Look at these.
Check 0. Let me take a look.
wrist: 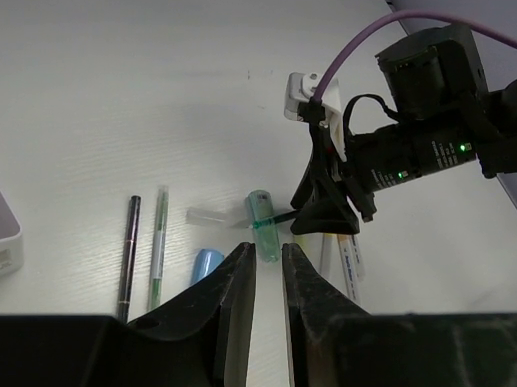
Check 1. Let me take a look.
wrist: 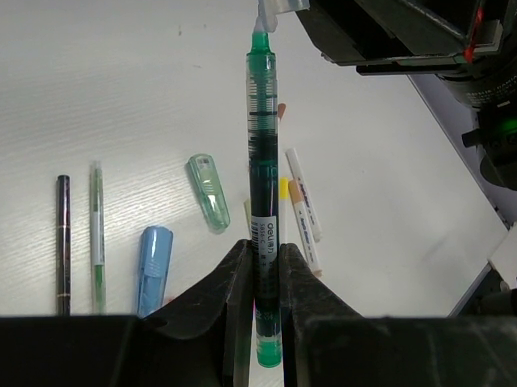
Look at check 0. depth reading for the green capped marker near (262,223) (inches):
17.2
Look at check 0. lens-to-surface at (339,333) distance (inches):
1.3
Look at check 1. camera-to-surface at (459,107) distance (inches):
30.3
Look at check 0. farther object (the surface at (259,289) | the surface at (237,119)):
surface at (237,119)
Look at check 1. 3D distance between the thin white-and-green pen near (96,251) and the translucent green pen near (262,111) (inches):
10.5
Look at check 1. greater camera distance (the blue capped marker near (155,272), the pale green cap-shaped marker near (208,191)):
pale green cap-shaped marker
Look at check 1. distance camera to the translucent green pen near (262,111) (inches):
4.9
